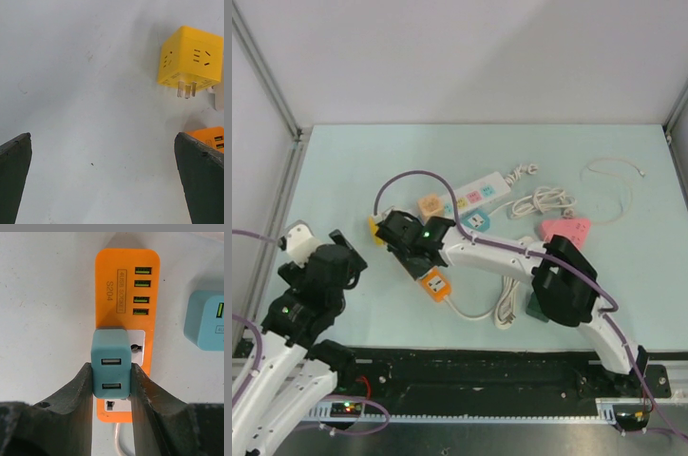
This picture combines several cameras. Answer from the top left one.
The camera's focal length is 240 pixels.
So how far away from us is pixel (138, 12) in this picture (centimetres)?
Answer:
34.4 centimetres
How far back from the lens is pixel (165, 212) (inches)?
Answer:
12.1 inches
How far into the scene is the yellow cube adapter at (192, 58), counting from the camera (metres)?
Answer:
0.283 metres
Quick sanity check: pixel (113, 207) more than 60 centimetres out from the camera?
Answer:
no
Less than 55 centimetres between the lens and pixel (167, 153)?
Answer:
yes
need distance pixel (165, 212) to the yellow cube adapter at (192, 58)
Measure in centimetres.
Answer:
19.1 centimetres
